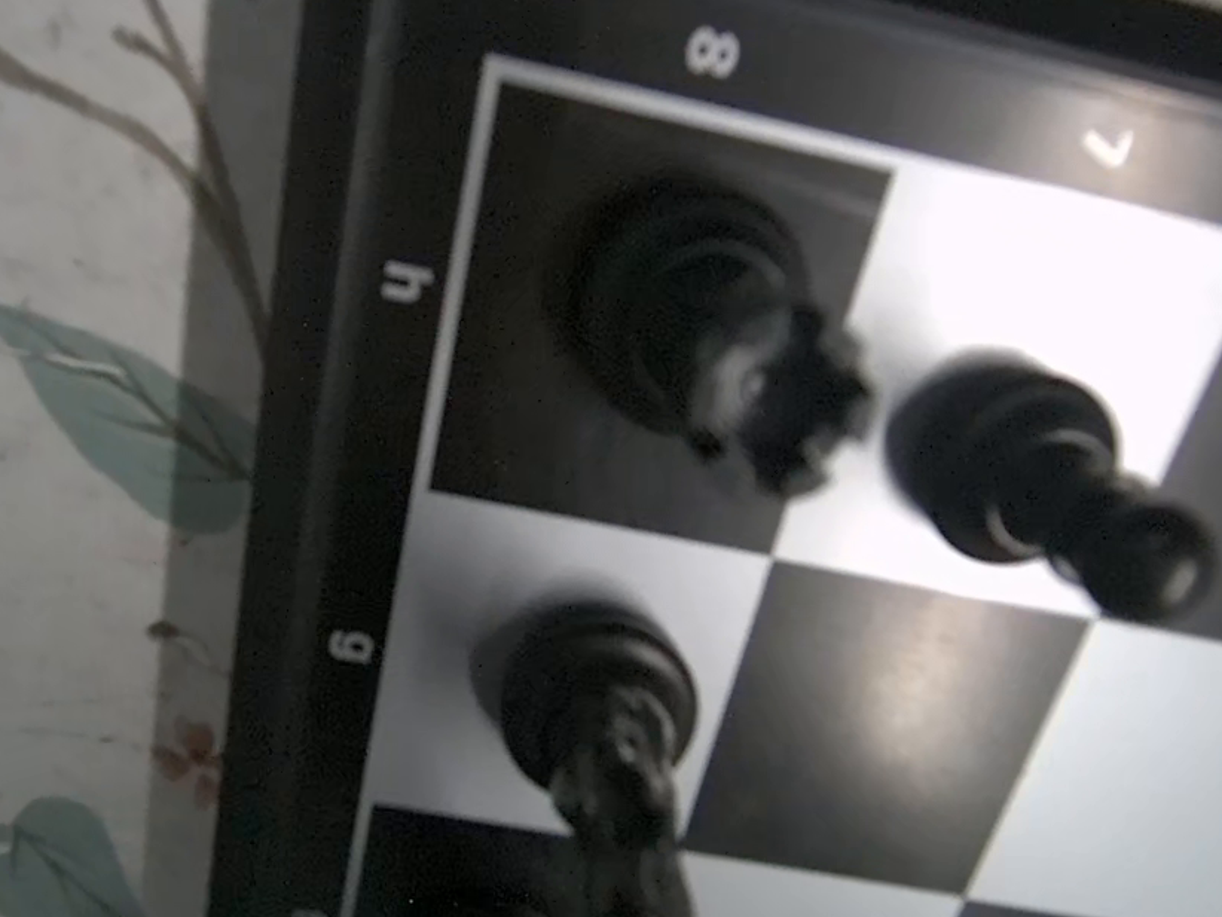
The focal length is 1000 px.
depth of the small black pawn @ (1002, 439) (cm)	8.1
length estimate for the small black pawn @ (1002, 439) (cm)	2.6
